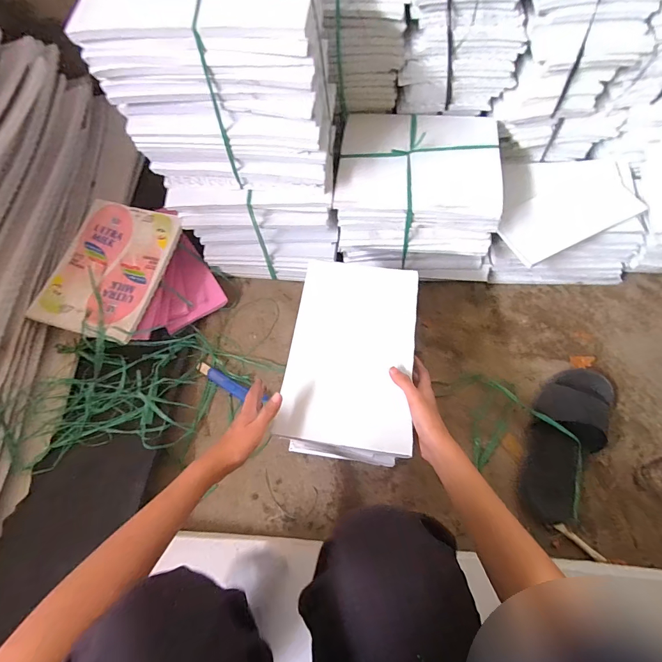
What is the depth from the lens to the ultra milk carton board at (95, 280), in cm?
68.8
